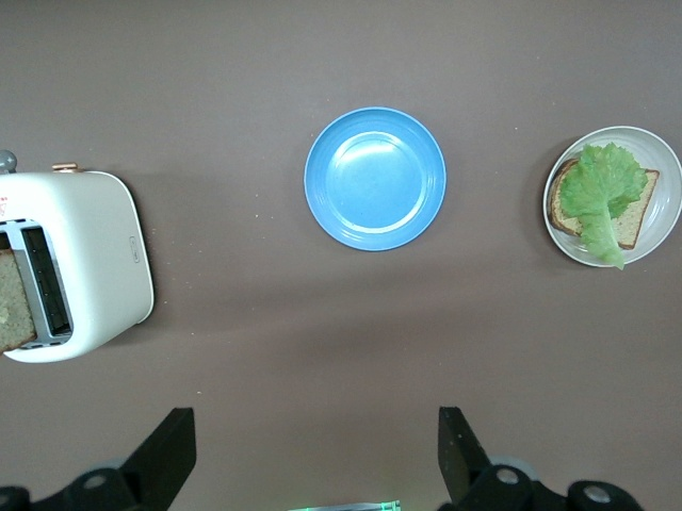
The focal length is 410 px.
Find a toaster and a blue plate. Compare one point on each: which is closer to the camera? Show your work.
Toaster: at (69, 223), depth ≈ 46.3 cm
Blue plate: at (375, 165), depth ≈ 59.0 cm
Comparison: 46.3 < 59.0
Closer to the camera: toaster
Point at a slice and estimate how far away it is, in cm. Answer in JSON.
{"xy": [629, 224], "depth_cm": 58.9}
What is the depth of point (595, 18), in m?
0.556
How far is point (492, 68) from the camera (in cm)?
56.9
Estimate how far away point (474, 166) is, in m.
0.595
